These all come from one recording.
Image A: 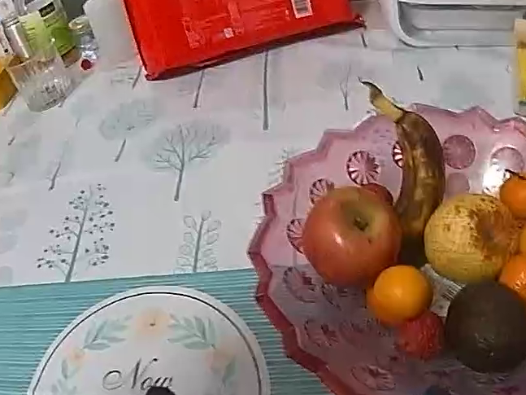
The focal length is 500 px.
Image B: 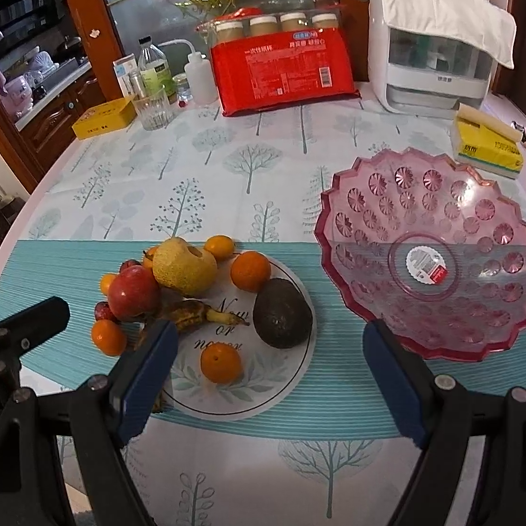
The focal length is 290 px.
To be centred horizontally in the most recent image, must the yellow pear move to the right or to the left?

Right

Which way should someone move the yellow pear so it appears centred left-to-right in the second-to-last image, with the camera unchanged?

Left

